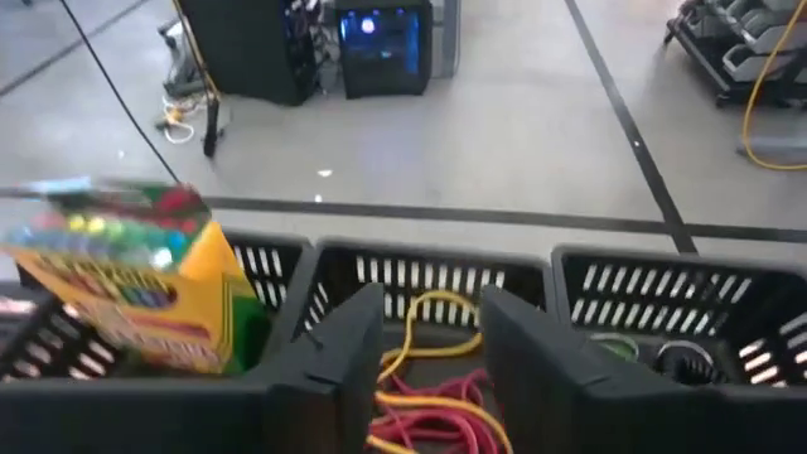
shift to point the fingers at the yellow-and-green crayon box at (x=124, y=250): Left 104 mm; up 1 mm
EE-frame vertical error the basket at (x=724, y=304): Down 47 mm
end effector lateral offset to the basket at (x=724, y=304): Right 146 mm
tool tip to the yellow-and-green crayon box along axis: 30 mm
